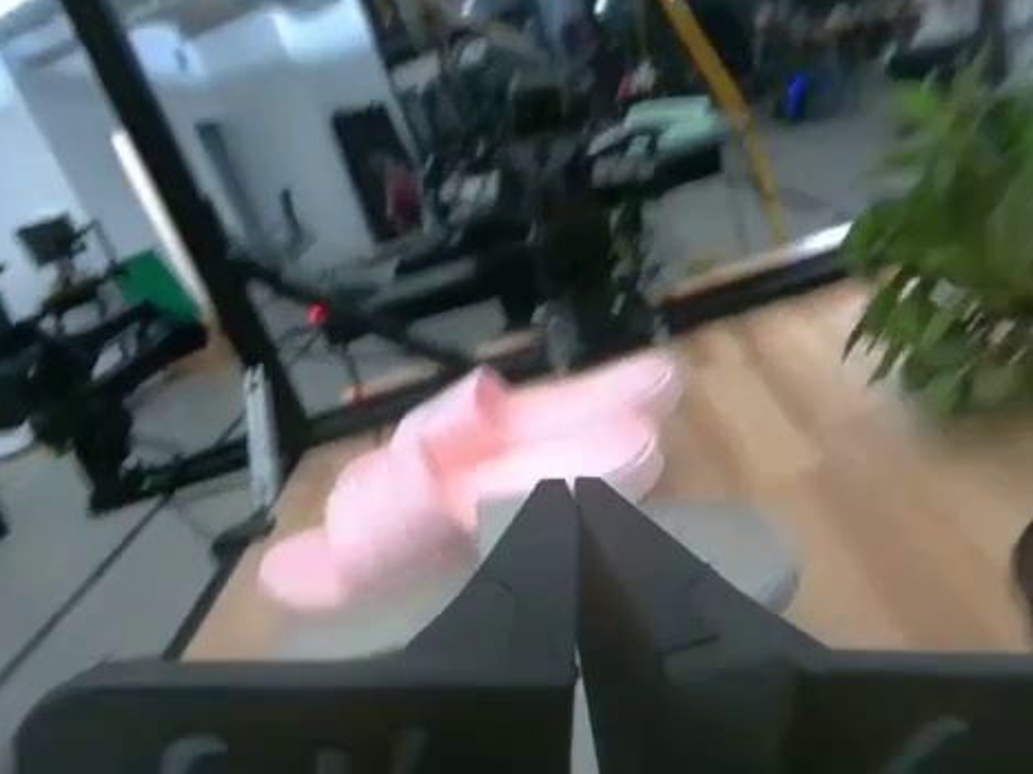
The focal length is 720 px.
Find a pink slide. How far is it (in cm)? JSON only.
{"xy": [491, 440], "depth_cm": 47.9}
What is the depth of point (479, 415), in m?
0.481
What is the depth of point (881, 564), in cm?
37.6
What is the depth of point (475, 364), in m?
0.796
